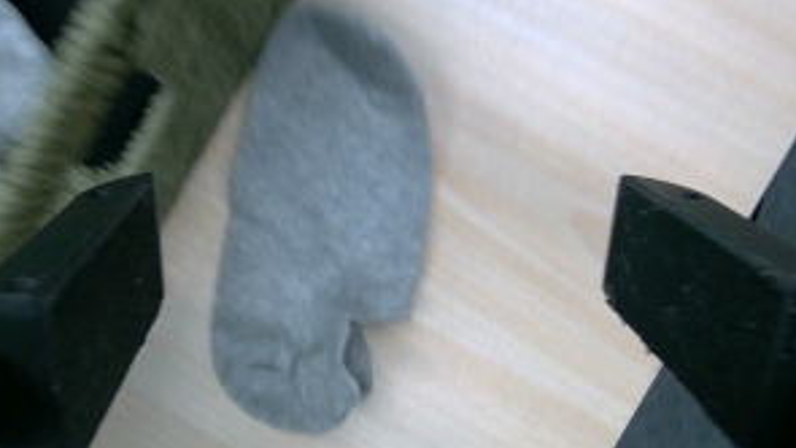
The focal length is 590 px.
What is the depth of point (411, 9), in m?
0.23
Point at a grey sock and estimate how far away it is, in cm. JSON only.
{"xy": [319, 265], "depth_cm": 22.5}
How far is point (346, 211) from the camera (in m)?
0.23
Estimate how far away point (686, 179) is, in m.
0.22
